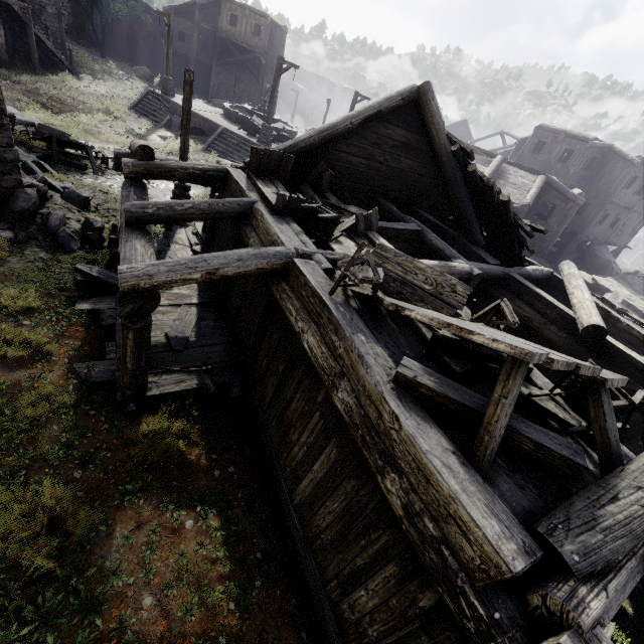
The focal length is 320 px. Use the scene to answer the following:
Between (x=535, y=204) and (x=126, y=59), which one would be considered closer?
(x=535, y=204)

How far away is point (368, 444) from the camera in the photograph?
3469 mm

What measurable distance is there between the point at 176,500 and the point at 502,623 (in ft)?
14.5

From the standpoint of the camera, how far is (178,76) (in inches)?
1534

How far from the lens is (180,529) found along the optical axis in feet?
15.3

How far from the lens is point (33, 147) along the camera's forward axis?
44.4ft

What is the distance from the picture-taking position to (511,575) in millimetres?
2316

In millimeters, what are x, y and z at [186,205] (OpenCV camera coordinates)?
(-2594, -2228, 6172)

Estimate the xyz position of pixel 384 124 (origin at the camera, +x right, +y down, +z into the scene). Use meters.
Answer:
(1.82, -5.71, 9.30)

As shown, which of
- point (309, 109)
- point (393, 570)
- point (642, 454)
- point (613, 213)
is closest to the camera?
point (642, 454)

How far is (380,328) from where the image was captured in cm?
449

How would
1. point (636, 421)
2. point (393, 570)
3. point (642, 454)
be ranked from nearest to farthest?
point (642, 454) < point (393, 570) < point (636, 421)

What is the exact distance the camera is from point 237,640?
155 inches

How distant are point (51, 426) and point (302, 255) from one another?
4741mm

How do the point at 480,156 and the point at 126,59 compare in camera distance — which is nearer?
the point at 480,156

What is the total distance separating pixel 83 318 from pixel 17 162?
15.9 ft

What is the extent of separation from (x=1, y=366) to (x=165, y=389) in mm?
2547

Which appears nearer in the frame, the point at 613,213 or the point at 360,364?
the point at 360,364

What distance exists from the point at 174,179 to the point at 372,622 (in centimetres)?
892

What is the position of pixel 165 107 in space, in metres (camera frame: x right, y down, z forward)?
(-11.53, -15.82, 23.72)

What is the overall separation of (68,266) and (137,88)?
32915mm

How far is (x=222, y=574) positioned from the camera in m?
4.44

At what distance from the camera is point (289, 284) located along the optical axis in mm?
5094
